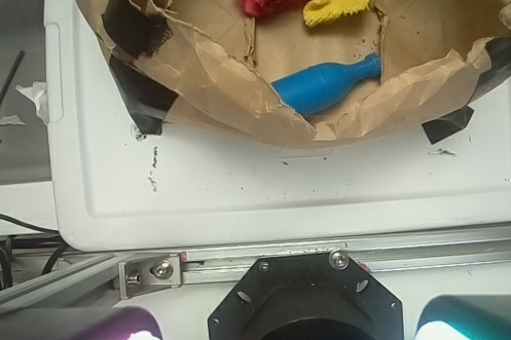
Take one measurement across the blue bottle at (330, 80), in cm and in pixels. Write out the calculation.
Real size ≈ 3.0 cm
Edge pixels: (323, 63), (338, 100)
Size in the image = √((338 − 323)² + (100 − 63)²) = 40 px
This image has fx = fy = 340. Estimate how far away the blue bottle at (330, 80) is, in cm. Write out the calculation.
Depth = focal length × real size ÷ size in the image = 340 × 3.0 ÷ 40 = 25.5 cm
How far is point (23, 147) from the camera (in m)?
0.294
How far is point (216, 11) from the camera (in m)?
0.273
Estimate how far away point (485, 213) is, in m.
0.277
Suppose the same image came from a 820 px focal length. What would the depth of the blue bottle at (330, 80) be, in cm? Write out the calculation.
Depth = focal length × real size ÷ size in the image = 820 × 3.0 ÷ 40 = 61.5 cm
